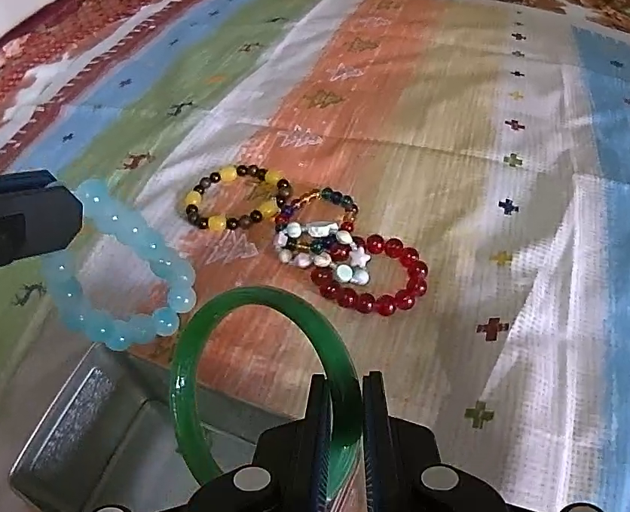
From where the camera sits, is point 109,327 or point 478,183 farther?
point 478,183

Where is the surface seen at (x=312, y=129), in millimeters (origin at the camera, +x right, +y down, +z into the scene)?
(-4, -119, 424)

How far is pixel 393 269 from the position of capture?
1.014 feet

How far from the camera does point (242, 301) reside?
13.8 centimetres

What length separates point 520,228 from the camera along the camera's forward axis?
0.319 meters

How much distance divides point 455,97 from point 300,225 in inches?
9.11

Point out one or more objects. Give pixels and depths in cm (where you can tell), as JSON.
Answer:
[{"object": "blue bracelet", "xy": [122, 270]}, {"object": "striped bedspread", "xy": [619, 254], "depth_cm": 29.4}, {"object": "metal box", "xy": [114, 434], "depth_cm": 23.2}, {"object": "green bangle", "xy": [234, 314]}]

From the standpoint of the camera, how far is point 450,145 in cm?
38.7

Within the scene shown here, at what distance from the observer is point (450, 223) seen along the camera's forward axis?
0.331m

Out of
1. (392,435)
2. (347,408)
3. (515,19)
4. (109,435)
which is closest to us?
(392,435)

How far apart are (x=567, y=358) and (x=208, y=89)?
0.444 m

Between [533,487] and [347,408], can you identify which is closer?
[347,408]

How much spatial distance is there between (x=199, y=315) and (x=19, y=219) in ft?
0.206

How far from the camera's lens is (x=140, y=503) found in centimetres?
21.7

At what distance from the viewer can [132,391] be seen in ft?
0.790

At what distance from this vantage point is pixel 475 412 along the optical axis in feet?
0.767

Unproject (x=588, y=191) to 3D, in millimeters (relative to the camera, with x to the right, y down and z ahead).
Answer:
(226, -57, 334)

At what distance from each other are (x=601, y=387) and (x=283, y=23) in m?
0.588
